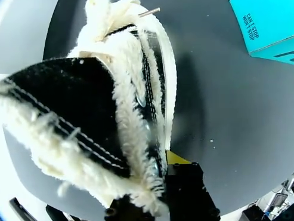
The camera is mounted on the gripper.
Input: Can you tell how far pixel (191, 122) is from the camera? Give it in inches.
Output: From the viewpoint of this photo, pixel (191, 122) is 6.6 in away.
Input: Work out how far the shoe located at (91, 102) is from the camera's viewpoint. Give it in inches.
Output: From the lens, the shoe located at (91, 102) is about 2.2 in away.
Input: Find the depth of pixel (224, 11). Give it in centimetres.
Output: The estimated depth of pixel (224, 11) from the camera is 14.1 cm.
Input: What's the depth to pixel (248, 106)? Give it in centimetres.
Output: The distance between the lens and pixel (248, 106) is 15.7 cm.
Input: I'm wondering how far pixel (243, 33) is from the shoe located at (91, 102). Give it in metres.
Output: Measured in 3D, the distance from the shoe located at (91, 102) to pixel (243, 33) is 0.245 m.
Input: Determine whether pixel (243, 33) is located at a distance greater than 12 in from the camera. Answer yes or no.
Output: no
